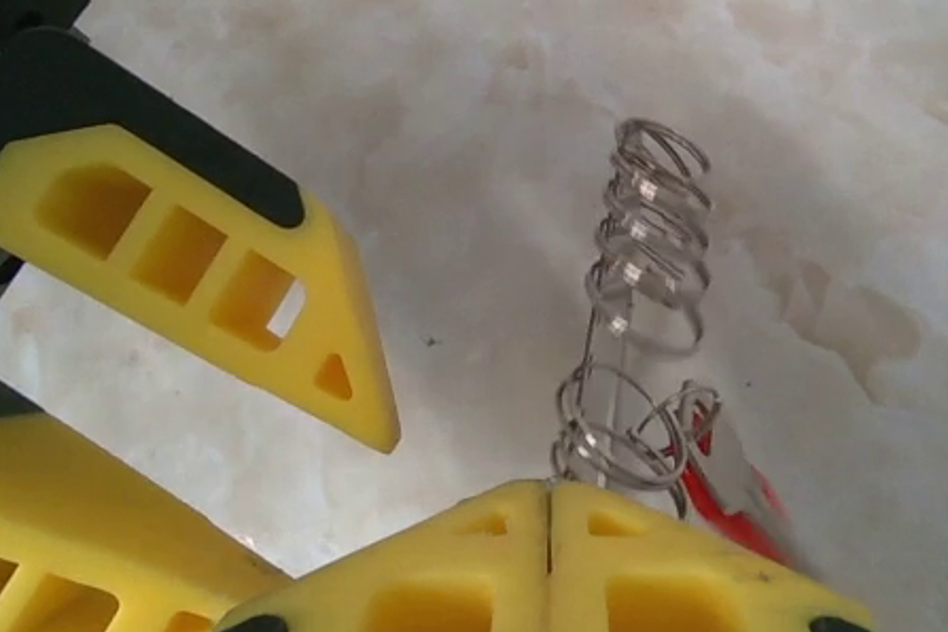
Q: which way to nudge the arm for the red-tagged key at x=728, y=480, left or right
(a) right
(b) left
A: (a) right
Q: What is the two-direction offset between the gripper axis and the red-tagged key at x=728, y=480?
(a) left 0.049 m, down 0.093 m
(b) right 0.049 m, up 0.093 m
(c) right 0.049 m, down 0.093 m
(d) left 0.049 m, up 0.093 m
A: (c) right 0.049 m, down 0.093 m
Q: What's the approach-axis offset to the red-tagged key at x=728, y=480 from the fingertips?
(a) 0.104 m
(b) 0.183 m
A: (a) 0.104 m
